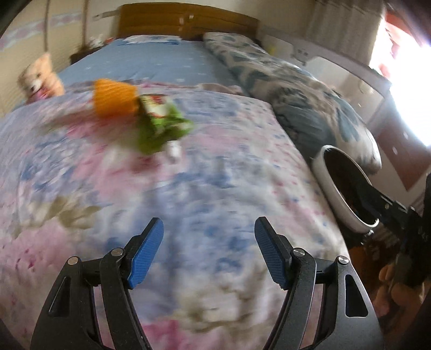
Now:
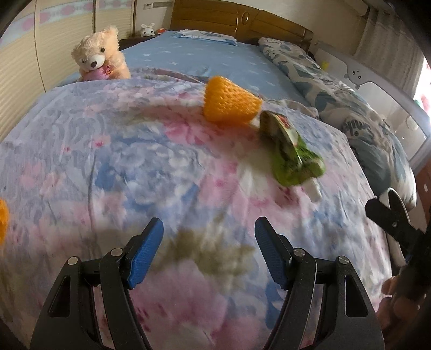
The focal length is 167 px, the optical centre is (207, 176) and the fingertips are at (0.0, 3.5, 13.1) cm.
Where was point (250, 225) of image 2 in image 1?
[102, 190]
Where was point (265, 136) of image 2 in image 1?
[144, 117]
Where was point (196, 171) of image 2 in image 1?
[76, 156]
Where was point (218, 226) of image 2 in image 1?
[78, 193]
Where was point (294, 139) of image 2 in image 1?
[165, 111]
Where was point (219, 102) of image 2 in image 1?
[99, 99]
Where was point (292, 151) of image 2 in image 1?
[151, 122]
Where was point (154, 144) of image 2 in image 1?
[57, 144]
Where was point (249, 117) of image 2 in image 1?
[127, 105]
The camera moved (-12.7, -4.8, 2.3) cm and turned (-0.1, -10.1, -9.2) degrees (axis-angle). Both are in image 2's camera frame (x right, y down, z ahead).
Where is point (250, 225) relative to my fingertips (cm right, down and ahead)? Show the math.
In image 1: (102, 190)
Lens distortion: too large to triangulate
Depth ≈ 14.8 cm
Right of the camera ≈ 4.0 cm
Down from the camera ≈ 4.5 cm
From the fingertips = (right, down, depth) - fingertips = (4.0, 4.5, 14.8) - (0.0, 3.5, 13.1) = (4.0, 1.0, 1.7) cm
Between the fingers? maybe
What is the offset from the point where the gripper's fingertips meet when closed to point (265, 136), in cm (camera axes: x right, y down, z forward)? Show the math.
In image 1: (144, 117)
Lens distortion: too large to triangulate
Depth ≈ 23.6 cm
Right of the camera ≈ 8.7 cm
Down from the camera ≈ -6.0 cm
From the fingertips = (right, down, depth) - fingertips = (8.7, -6.0, 23.6) - (0.0, 3.5, 13.1) = (8.7, -9.5, 10.5) cm
Between the fingers? no
